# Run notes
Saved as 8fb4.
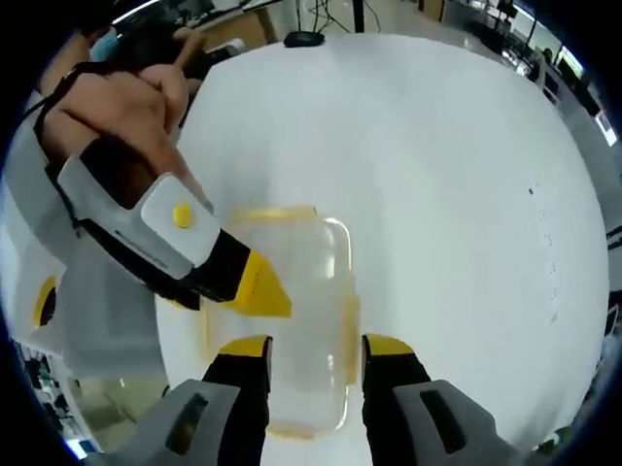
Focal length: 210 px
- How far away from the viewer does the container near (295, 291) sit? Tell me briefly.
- Approximately 20.0 centimetres.
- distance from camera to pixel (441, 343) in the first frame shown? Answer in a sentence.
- It's about 16.5 centimetres away.
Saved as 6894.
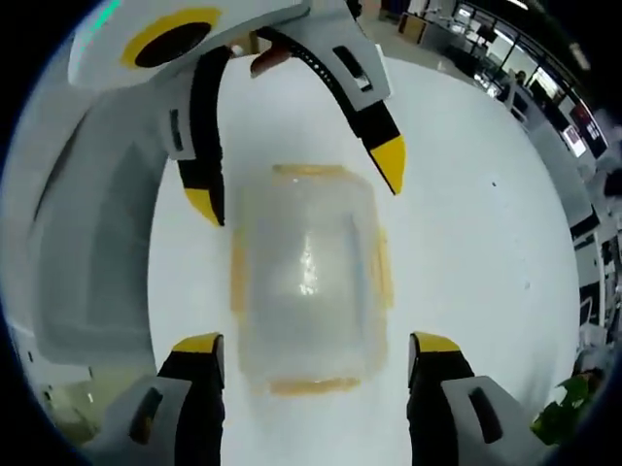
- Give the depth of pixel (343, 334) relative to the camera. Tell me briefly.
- Roughly 19.7 centimetres from the viewpoint.
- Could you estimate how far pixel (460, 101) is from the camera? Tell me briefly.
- 37.8 centimetres from the camera.
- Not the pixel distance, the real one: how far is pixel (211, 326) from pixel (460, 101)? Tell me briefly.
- About 74.8 centimetres, straight-line.
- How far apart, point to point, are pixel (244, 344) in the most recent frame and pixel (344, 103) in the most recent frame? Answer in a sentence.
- They're about 22.3 centimetres apart.
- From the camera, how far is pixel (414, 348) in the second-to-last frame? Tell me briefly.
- 16.9 centimetres, roughly.
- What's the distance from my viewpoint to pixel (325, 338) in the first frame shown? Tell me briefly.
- Approximately 18.5 centimetres.
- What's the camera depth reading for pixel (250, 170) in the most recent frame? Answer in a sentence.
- It's roughly 25.2 centimetres from the lens.
